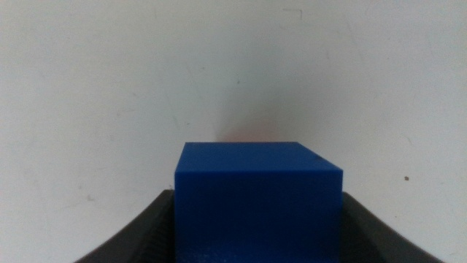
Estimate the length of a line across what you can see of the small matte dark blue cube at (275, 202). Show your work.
Physical size ≈ 5.5 cm
Opposite edges: (175, 202), (341, 202)
Size in pixels = 341 - 175 = 166 px
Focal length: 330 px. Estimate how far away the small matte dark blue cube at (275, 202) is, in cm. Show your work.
Distance = focal length · physical size / size in pixels = 330 · 5.5 / 166 = 10.9 cm
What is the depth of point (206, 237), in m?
0.114
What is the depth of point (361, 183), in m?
0.253
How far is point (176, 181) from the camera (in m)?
0.113
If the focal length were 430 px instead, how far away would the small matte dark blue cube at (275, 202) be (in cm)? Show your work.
Distance = focal length · physical size / size in pixels = 430 · 5.5 / 166 = 14.2 cm
